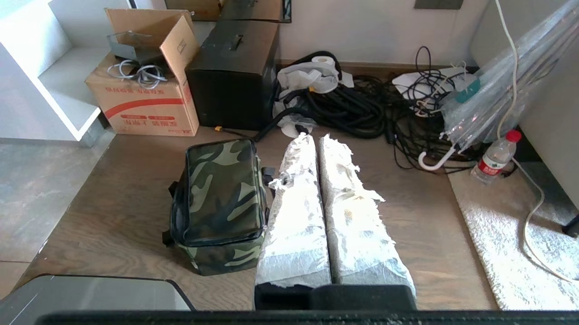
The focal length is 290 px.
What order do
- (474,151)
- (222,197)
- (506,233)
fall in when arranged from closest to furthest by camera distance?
(222,197)
(506,233)
(474,151)

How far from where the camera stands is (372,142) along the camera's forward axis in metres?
1.068

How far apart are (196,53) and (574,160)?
1.183 metres

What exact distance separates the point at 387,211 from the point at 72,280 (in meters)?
0.775

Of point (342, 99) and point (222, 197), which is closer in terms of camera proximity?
point (222, 197)

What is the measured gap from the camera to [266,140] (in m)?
1.076

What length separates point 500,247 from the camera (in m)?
0.801

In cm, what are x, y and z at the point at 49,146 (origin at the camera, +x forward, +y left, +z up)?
(105.9, 88.6, 6.9)

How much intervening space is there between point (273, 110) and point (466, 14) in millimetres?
849

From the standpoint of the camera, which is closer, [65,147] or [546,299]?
[546,299]

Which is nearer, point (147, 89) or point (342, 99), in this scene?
point (147, 89)

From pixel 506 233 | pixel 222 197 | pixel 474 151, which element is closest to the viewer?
pixel 222 197

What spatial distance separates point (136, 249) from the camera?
0.800m

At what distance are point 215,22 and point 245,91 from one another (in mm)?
475

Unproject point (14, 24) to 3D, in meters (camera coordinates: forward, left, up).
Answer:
(1.042, 0.995, 0.513)

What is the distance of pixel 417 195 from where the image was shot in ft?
3.001

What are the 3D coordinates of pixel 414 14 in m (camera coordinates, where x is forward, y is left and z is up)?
(1.135, -0.496, 0.600)

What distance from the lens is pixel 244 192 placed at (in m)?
0.710

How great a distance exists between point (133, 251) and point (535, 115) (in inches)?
48.38

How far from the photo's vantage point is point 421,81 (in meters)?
1.182

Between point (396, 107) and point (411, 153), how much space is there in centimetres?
24.0

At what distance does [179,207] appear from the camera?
2.324ft

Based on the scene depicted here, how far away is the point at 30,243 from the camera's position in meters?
0.809
